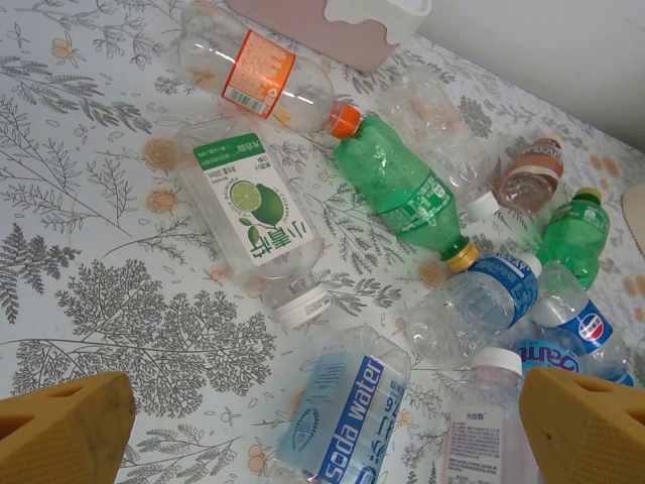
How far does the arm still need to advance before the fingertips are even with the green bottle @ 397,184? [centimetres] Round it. 25
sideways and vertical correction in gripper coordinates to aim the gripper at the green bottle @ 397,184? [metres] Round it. right by 0.06 and down by 0.03
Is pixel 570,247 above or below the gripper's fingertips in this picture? above
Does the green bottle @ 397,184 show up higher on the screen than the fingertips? yes
